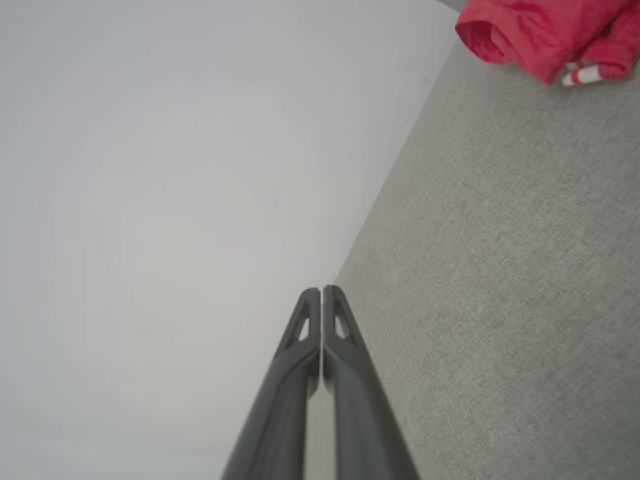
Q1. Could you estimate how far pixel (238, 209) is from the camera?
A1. 24.2 in

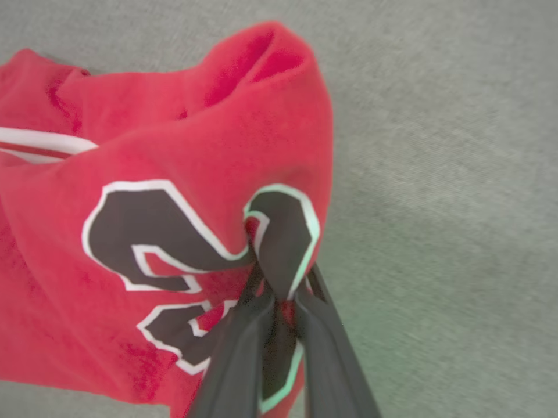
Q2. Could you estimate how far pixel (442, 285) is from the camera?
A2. 5.4 in

